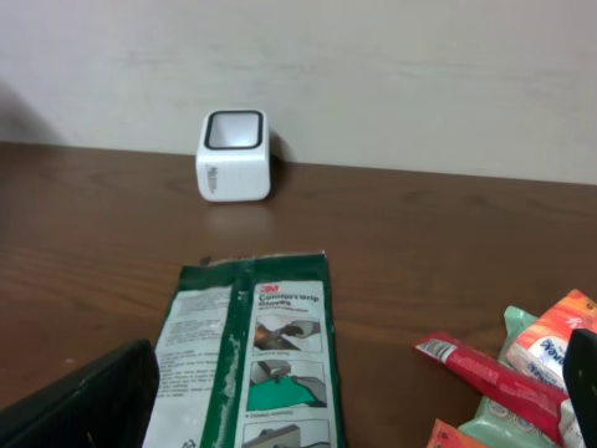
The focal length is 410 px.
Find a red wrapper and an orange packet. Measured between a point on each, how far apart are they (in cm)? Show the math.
Red wrapper: at (532, 398), depth ≈ 24.2 cm
Orange packet: at (537, 349), depth ≈ 25.5 cm
Gap across the image ≈ 2.7 cm
Depth gap = 25.5 − 24.2 = 1.3 cm
Distance = √(gap across the image² + depth gap²) = √(2.7² + 1.3²) = 3.0 cm
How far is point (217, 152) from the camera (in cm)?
49.5
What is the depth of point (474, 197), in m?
0.56
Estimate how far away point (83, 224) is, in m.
0.47
